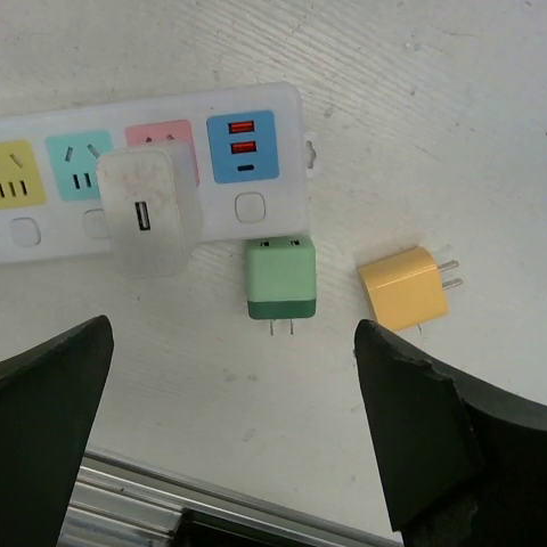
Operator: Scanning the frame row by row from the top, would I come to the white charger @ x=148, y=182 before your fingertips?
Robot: yes
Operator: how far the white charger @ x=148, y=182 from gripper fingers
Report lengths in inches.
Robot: 2.9in
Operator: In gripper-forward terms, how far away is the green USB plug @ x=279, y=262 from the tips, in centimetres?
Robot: 8.8cm
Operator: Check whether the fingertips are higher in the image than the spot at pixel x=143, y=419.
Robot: yes
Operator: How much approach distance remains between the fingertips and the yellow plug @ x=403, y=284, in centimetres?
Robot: 8.2cm
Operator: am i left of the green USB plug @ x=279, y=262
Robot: yes
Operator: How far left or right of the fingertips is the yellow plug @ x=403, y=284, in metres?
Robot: right 0.095m
